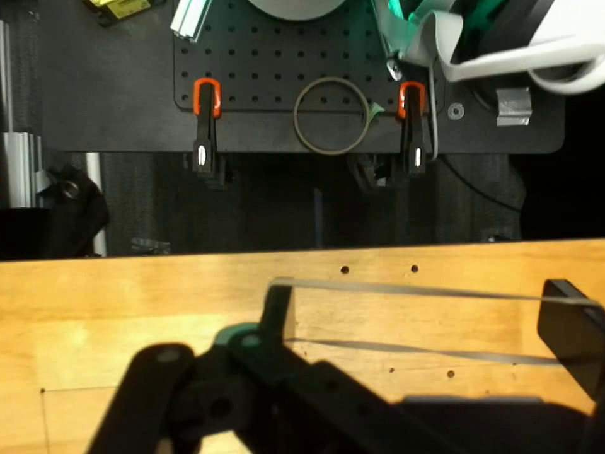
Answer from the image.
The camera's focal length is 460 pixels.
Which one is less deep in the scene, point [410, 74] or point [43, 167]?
Point [410, 74].
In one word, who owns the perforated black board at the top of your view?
Unknown
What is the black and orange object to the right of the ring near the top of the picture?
A clamp
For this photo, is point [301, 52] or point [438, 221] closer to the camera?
Point [301, 52].
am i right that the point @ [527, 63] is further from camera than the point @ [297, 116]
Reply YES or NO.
NO.
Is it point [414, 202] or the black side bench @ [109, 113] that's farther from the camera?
Point [414, 202].
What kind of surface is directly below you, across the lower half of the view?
It is a light-coloured wooden surface with a few small dark holes in it.
